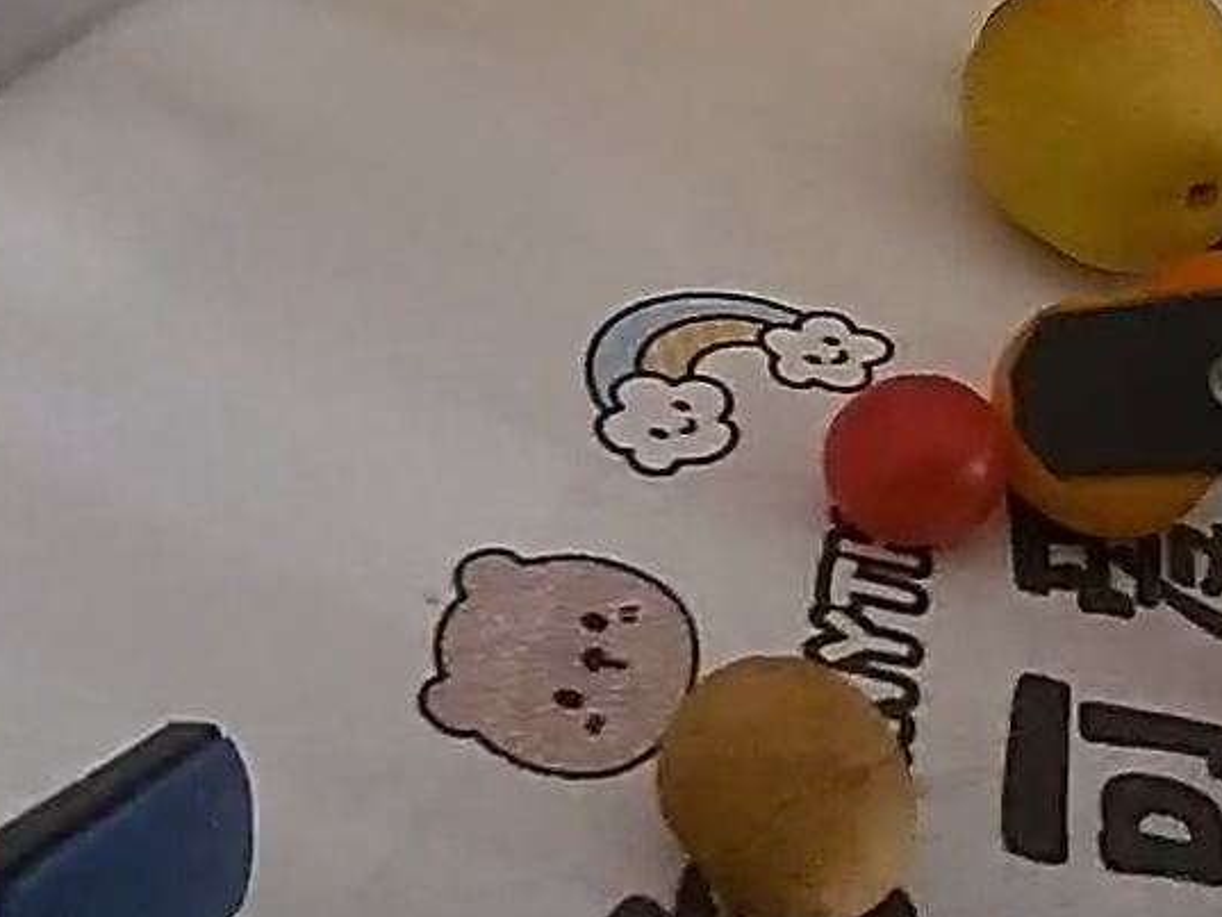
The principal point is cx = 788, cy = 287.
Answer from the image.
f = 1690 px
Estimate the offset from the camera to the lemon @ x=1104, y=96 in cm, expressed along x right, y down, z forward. (5.4, -3.9, 27.7)
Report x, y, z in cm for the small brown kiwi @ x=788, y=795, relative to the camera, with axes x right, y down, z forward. (0.1, 4.5, 15.9)
